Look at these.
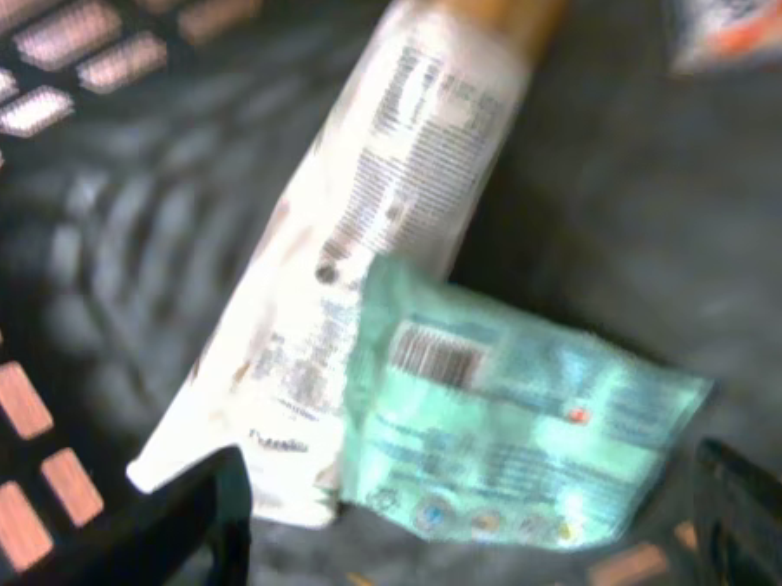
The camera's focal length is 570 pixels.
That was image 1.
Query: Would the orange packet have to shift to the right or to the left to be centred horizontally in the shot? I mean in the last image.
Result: left
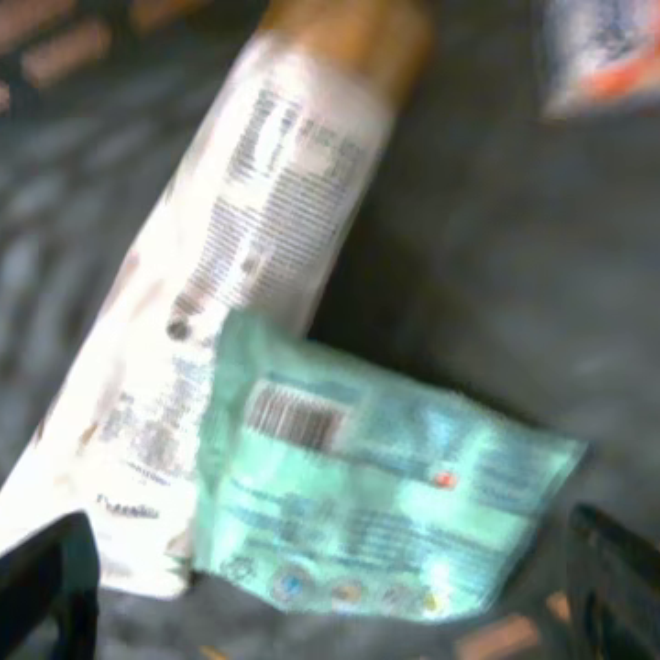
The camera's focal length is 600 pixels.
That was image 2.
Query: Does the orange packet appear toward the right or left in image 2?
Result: right
